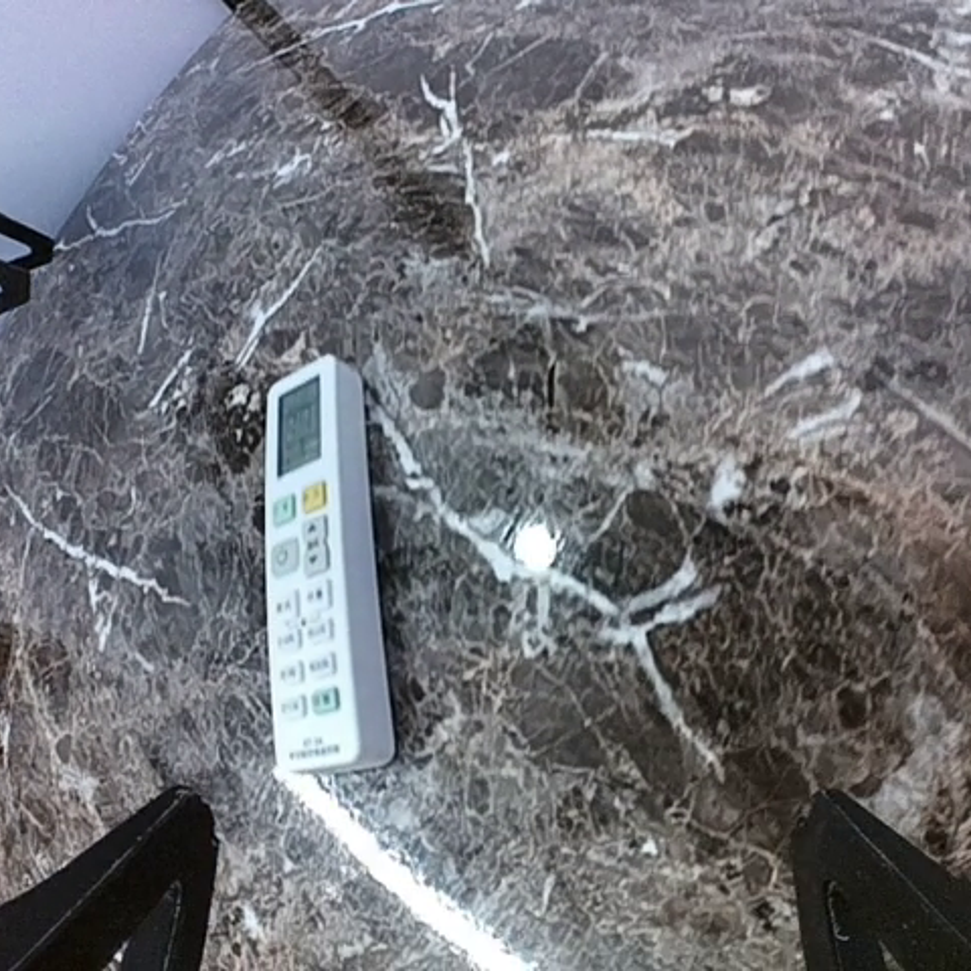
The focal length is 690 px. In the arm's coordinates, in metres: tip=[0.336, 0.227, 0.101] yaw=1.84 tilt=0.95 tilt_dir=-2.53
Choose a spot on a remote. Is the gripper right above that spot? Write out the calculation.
Remote: pixel (332, 717)
Going straight down, the gripper lands at: (650, 811)
Gap right in the image ≈ -0.089 m
Gap up in the image ≈ 0.027 m
Image right, in the arm's axes = (cos(yaw), sin(yaw)) = (cos(1.84), sin(1.84)) = (-0.266, 0.964)
Image up, in the arm's axes = (-sin(yaw), cos(yaw)) = (-0.964, -0.266)
Move = gap right × image right + gap up × image up = -0.089 × (-0.266, 0.964) + 0.027 × (-0.964, -0.266) = (-0.002, -0.093) m
Goal = tip + move = (0.336, 0.227) + (-0.002, -0.093) = (0.334, 0.134) m
Length of the move = √((-0.002)² + (-0.093)²) = 0.093 m
Lined up (within 0.02 m)? 0.093 ≥ 0.02, so no
